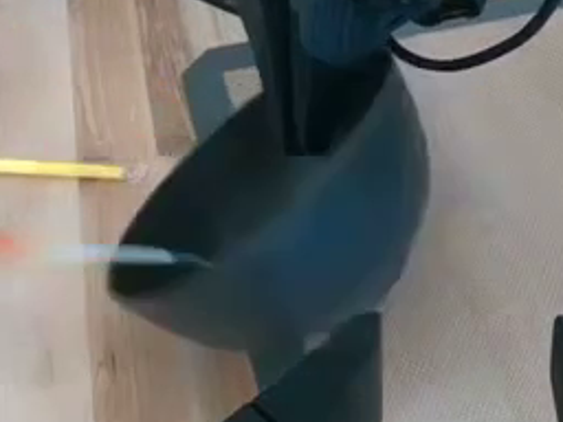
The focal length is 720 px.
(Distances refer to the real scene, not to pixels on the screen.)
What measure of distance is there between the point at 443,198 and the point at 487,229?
0.099 feet

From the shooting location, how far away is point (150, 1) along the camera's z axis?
0.510 m

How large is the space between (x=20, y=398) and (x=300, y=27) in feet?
0.659

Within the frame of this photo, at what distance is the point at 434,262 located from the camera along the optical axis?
0.352m

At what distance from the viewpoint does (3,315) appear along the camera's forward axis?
0.358m

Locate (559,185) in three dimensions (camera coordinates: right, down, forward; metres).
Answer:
(0.153, -0.014, 0.375)

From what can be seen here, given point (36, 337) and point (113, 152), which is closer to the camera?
point (36, 337)

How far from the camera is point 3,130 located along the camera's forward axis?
1.440 feet

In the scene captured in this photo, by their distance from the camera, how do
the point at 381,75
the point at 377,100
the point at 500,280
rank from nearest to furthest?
the point at 377,100 < the point at 381,75 < the point at 500,280

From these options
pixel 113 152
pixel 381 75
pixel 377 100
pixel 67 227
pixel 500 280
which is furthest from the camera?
pixel 113 152

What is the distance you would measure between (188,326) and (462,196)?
0.562 ft

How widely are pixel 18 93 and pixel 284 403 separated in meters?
0.424

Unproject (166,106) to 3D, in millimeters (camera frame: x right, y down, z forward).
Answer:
(-66, -62, 441)

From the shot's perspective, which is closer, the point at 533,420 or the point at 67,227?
the point at 533,420

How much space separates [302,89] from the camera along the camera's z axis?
0.907ft

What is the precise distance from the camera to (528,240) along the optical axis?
0.354 m

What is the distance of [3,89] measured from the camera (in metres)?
0.462

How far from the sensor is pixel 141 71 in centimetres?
46.3

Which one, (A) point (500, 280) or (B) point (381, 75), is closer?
(B) point (381, 75)

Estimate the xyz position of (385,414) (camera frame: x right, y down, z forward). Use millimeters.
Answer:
(46, 88, 305)

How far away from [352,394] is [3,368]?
0.298m

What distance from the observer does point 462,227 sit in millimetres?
364

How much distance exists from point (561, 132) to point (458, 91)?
0.068 meters
